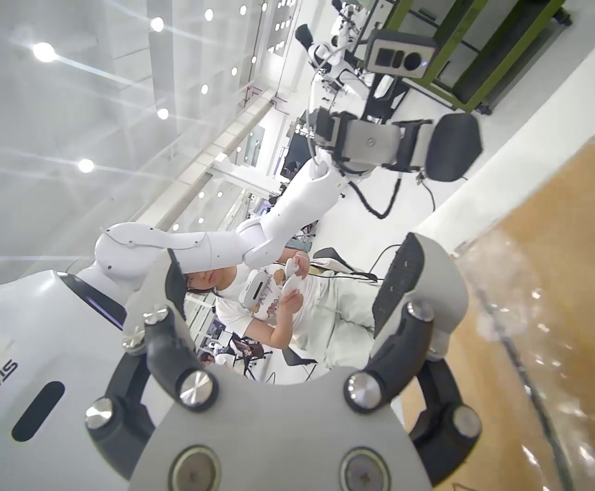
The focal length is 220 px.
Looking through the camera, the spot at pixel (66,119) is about 278.8 centimeters away.
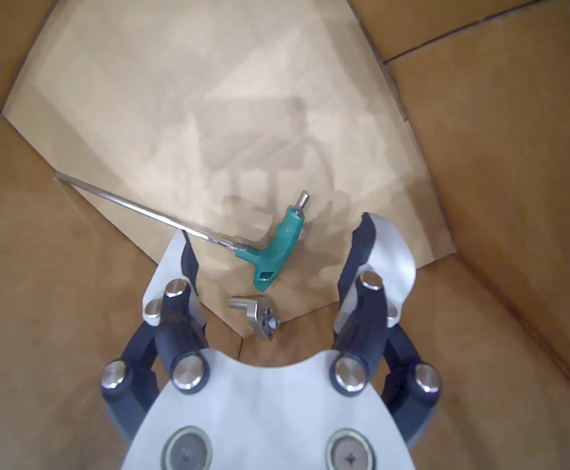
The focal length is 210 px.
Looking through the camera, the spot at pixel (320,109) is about 12.2 centimeters away.
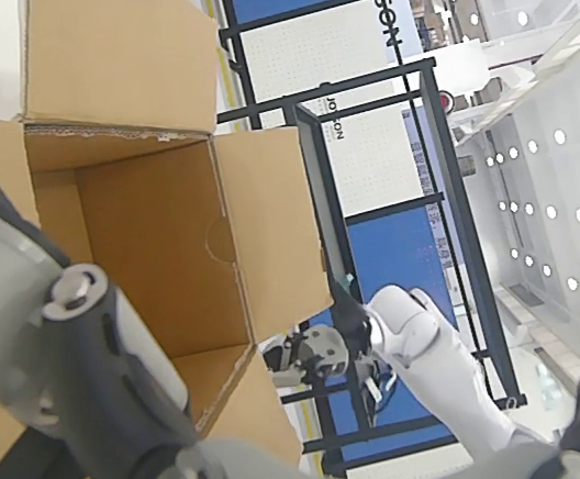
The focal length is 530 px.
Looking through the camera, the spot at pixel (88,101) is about 32.0 centimeters away.
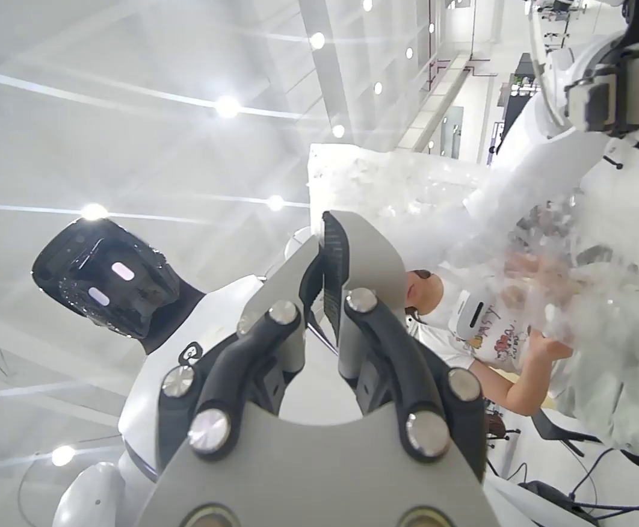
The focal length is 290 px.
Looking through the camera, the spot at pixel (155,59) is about 269.0 centimeters away.
